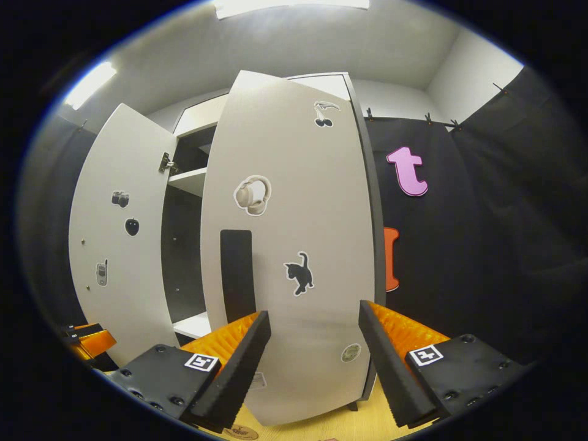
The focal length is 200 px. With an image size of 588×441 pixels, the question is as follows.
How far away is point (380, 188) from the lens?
783mm

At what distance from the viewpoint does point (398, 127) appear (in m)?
0.82

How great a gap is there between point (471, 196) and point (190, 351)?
1.09 m

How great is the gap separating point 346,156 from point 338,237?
6.19 inches

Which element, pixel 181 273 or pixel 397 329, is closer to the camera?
pixel 397 329

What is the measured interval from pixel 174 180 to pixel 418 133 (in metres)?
1.11

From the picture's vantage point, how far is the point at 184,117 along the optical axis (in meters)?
0.47

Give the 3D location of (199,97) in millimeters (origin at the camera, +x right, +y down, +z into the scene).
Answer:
(-871, -1254, 1273)

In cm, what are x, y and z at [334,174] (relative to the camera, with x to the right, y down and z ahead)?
(6.0, -7.9, 28.6)

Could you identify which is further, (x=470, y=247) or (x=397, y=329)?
(x=470, y=247)

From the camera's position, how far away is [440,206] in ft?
2.30

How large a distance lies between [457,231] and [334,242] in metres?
0.78

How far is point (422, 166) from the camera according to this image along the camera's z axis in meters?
0.75

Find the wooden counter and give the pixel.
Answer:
(331,422)

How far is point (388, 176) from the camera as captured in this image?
783 millimetres

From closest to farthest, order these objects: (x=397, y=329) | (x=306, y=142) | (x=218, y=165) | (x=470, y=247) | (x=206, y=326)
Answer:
(x=397, y=329) < (x=218, y=165) < (x=306, y=142) < (x=206, y=326) < (x=470, y=247)

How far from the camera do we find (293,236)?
0.797 feet

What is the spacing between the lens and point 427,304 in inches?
25.39
